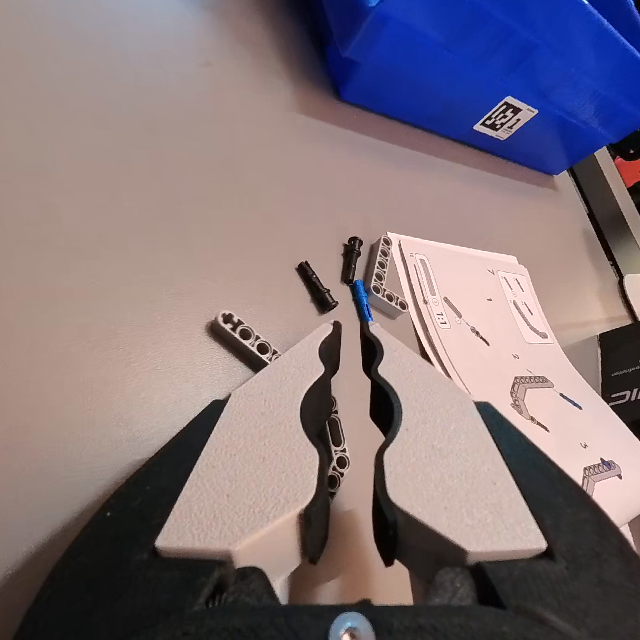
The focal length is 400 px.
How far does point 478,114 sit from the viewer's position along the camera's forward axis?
282 mm

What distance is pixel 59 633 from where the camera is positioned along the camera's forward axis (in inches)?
2.06

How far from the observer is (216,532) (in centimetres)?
6.4

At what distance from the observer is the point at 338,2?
219 millimetres

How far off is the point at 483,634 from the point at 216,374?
0.11m

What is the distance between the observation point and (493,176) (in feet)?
1.05

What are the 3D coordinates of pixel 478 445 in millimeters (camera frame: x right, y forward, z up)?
(33, 78, -26)

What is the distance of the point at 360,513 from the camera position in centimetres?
14.4

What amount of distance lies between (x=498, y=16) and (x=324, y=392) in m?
0.22

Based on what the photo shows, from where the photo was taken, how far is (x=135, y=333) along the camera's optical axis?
13.5 cm

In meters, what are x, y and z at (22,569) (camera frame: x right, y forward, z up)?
(-0.071, 0.097, -0.061)

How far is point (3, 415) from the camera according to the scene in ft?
0.36

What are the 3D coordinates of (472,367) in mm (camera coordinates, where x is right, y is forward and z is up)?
(80, 200, -26)

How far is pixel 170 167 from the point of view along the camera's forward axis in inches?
6.68

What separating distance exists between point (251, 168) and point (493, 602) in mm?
184
